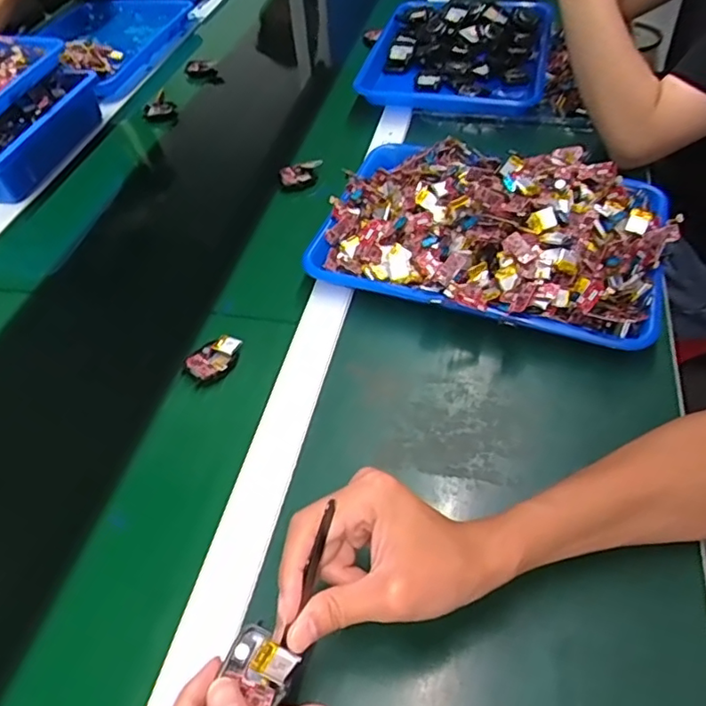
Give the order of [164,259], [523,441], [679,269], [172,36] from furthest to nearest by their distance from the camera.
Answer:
[164,259] > [172,36] > [679,269] > [523,441]

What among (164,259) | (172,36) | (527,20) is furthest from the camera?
(164,259)

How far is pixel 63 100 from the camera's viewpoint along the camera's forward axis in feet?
2.566

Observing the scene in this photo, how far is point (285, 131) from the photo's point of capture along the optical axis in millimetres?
1370

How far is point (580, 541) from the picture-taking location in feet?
1.208

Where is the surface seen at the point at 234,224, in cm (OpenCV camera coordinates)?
(-33.8, -36.6, 167.5)

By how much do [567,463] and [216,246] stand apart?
1.465m

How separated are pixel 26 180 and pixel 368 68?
0.492 meters

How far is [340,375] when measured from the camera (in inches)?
20.49

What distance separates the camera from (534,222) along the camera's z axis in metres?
0.530

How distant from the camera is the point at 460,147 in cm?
64.6

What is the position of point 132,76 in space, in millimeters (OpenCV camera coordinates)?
(-361, -455, 965)

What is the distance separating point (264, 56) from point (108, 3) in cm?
83.7

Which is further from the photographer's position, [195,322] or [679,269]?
[195,322]

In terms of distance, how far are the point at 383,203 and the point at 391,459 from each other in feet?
0.921

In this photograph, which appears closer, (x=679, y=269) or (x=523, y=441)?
(x=523, y=441)

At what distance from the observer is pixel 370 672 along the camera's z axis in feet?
1.228

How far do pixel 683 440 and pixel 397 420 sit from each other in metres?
0.206

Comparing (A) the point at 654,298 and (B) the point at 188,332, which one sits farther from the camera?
(B) the point at 188,332

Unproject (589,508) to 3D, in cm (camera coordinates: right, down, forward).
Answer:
(14.6, 9.6, 36.3)

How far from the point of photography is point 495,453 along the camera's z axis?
1.514 ft

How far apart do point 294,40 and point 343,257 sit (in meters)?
1.438

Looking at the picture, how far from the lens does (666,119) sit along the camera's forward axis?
0.653m
